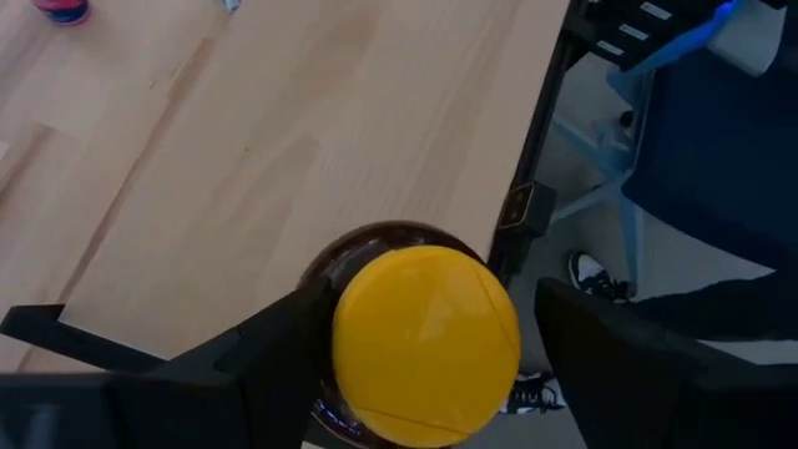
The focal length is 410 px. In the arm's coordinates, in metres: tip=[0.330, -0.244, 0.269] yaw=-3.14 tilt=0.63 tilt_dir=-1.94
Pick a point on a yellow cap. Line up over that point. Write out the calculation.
Yellow cap: pixel (425, 323)
Spot straight below the gripper: (439, 298)
Error right in the picture ≈ -0.009 m
Error up in the picture ≈ -0.007 m
Picture right, in the arm's axes = (cos(yaw), sin(yaw)) = (cos(-3.14), sin(-3.14)) = (-1.000, -0.002)
Picture up, in the arm's axes = (-sin(yaw), cos(yaw)) = (0.002, -1.000)
Move = error right * picture right + error up * picture up = -0.009 * (-1.000, -0.002) + (-0.007) * (0.002, -1.000) = (0.009, 0.007) m
New position = tip + move = (0.330, -0.244) + (0.009, 0.007) = (0.339, -0.237) m
Distance to move = sqrt(0.009^2 + 0.007^2) = 0.011 m
Lined up to begin with (within 0.02 m)? 0.011 < 0.02, so yes
